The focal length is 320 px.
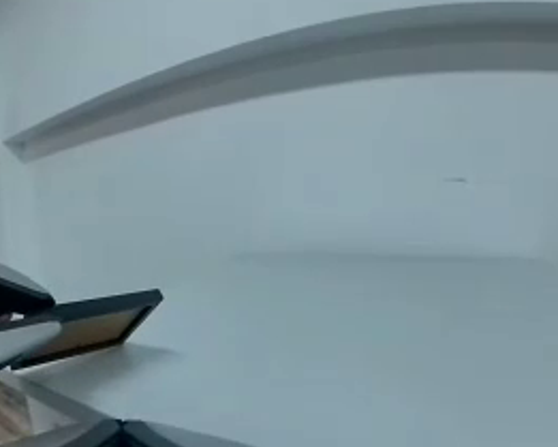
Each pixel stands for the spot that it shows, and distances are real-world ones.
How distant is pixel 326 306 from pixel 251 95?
909 millimetres

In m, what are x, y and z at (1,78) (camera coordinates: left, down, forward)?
(1.591, -1.010, 1.436)

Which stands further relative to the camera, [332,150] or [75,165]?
[75,165]

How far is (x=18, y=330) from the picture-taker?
15.9cm

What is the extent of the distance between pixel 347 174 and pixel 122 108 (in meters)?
1.026

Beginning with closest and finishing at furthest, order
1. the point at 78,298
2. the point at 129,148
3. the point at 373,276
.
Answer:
the point at 373,276 → the point at 129,148 → the point at 78,298

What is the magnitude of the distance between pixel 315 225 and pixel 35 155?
1.668 metres

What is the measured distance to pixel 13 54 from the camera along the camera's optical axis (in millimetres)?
1389

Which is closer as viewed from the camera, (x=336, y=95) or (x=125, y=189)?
(x=336, y=95)

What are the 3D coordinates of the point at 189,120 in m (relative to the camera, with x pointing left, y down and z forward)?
(0.341, -0.429, 1.293)

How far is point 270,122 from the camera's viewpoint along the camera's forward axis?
120.9cm

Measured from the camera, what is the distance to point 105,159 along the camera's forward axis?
1.426m

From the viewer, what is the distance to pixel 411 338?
0.441 m

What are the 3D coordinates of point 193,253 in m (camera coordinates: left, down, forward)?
(0.346, 0.122, 1.325)

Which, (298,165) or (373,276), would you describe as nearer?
(373,276)

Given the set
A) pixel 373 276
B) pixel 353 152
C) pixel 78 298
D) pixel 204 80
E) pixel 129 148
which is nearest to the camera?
pixel 373 276

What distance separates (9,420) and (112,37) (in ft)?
5.911

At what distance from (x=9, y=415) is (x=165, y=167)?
137.0cm

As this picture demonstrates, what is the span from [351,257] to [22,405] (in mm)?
1569

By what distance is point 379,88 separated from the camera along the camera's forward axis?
1.108 metres

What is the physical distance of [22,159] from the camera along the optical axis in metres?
1.602

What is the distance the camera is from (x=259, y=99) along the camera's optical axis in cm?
121.5

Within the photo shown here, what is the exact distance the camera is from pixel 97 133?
1.431 meters
